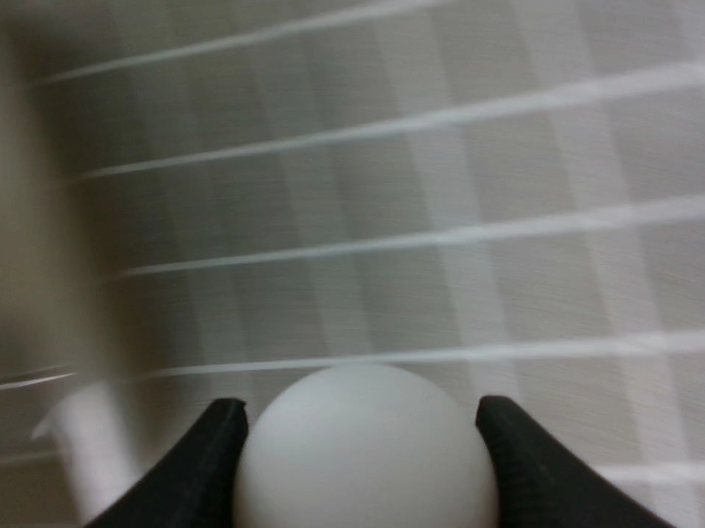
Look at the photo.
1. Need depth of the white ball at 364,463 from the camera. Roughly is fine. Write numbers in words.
Ninety-eight millimetres
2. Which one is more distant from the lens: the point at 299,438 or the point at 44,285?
The point at 44,285
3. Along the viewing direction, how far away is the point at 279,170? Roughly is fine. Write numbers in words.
Two hundred forty-five millimetres
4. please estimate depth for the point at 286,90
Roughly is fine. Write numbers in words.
Two hundred forty-four millimetres
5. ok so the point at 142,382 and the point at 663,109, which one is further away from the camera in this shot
The point at 142,382
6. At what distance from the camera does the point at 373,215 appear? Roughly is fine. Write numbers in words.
Two hundred thirty-eight millimetres
